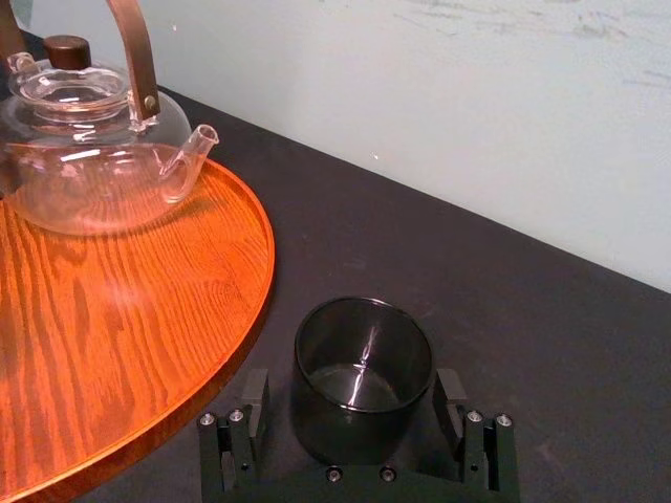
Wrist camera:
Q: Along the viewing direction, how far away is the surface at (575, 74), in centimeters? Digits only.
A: 30.6
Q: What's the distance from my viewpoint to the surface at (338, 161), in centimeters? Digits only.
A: 45.0
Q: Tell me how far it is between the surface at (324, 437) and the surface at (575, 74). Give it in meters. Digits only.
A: 0.310
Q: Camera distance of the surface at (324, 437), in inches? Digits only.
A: 7.5
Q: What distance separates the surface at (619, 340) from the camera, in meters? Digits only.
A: 0.296
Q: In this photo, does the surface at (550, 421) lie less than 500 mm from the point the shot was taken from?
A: Yes
